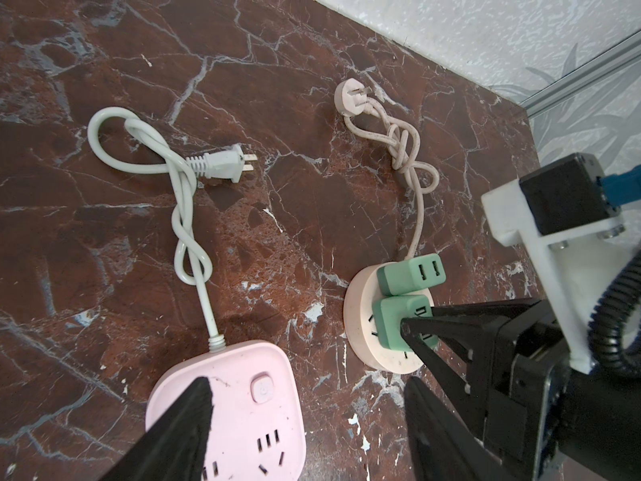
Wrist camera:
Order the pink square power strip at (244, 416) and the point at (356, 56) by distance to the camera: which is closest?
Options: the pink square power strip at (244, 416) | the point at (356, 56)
the pink square power strip at (244, 416)
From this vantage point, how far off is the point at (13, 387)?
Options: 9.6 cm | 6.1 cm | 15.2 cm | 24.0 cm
15.2 cm
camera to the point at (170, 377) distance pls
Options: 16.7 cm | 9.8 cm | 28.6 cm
16.7 cm
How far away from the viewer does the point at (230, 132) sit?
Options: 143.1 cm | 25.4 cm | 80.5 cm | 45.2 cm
25.4 cm
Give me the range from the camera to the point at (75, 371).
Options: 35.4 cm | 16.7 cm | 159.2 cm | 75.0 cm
16.7 cm
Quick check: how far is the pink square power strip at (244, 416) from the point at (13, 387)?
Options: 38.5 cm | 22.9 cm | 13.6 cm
13.6 cm
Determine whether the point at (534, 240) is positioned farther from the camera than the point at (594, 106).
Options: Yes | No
No
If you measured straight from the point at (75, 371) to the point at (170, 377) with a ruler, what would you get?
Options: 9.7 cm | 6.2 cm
6.2 cm
